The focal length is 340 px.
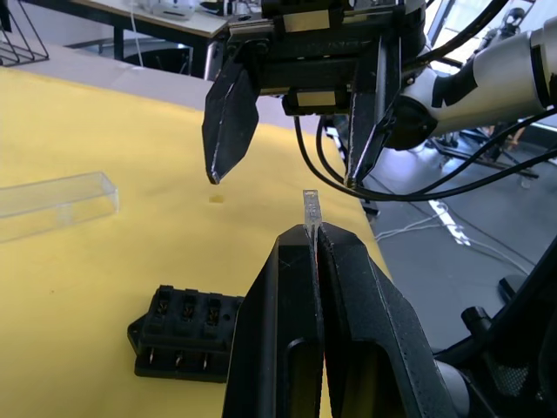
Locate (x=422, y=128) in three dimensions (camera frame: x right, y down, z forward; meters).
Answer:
(0.121, -0.066, 0.288)

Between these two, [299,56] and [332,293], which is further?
[299,56]

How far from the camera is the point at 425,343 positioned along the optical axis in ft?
0.194

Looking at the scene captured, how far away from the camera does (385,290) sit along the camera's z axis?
67mm

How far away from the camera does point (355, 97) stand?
129mm

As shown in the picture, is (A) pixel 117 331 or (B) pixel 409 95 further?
(B) pixel 409 95

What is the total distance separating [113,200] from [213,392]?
18.2cm

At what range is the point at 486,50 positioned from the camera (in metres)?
0.275

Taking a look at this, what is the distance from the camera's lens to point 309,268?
0.070 metres

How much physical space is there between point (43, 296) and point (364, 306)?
231 mm

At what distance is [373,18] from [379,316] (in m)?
0.125

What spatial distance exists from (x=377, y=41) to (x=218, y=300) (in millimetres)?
161

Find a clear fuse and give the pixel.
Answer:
[311, 209]

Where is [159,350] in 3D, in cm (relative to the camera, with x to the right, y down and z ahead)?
(-6.5, 7.8, 18.8)

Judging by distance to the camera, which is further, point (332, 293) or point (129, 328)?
point (129, 328)

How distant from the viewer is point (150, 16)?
1.174m

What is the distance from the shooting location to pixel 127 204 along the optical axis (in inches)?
11.96

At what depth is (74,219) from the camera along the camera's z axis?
27.5 centimetres
